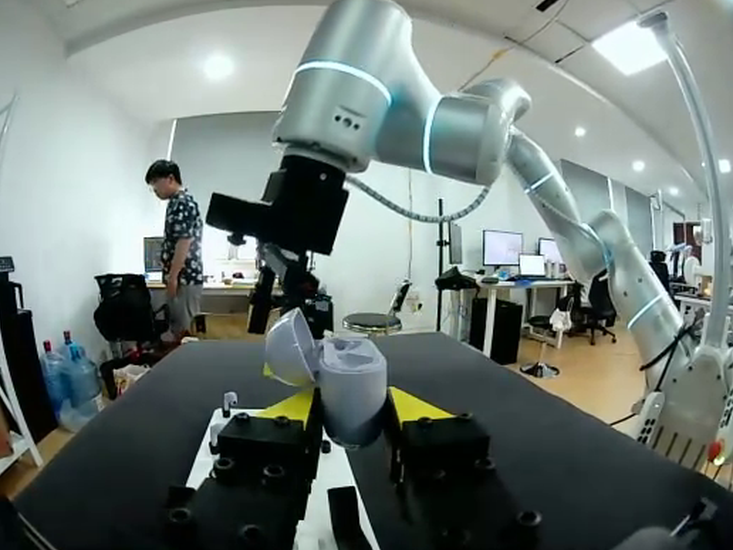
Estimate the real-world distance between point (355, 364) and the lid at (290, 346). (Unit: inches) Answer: Roughly 1.0 inches.
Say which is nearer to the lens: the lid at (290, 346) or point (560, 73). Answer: The lid at (290, 346), it seems.
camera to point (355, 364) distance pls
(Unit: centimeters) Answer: I'd say 10.9 centimeters.
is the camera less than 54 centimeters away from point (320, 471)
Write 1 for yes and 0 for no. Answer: 1
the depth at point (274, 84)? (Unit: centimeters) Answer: That's 214.1 centimeters.
